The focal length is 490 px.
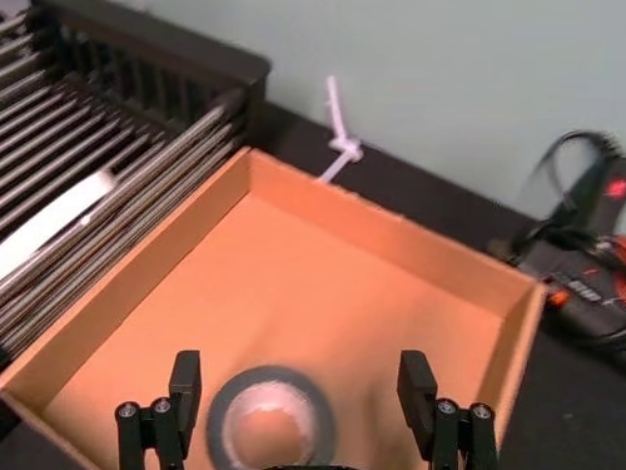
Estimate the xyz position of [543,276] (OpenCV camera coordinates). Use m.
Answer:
(0.128, 0.023, 0.282)

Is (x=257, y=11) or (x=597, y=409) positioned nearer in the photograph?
(x=597, y=409)

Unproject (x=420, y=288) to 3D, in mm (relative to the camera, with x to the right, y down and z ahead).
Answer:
(66, 33, 313)

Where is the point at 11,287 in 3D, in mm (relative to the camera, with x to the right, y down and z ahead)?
(-129, 23, 204)

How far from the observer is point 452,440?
0.153 m

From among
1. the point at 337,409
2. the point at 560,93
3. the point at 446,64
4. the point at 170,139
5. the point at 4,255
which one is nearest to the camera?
the point at 4,255

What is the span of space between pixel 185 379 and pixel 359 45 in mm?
281

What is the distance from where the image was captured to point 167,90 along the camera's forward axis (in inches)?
14.05

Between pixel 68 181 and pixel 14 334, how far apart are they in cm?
15.0

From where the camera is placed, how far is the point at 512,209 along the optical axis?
36.6cm

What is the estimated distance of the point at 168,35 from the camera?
326mm

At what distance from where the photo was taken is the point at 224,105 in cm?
29.3

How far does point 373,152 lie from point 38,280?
0.865 feet

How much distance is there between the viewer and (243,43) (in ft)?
1.380

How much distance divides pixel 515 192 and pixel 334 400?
209 mm

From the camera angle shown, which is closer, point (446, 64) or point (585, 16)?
point (585, 16)

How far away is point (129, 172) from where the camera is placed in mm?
343

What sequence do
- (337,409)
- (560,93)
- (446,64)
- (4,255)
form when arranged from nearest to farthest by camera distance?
(4,255), (337,409), (560,93), (446,64)

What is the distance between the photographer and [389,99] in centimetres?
37.5

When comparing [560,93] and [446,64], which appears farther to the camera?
[446,64]

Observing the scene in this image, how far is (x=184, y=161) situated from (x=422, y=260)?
155 millimetres

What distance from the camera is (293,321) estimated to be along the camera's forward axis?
11.42 inches
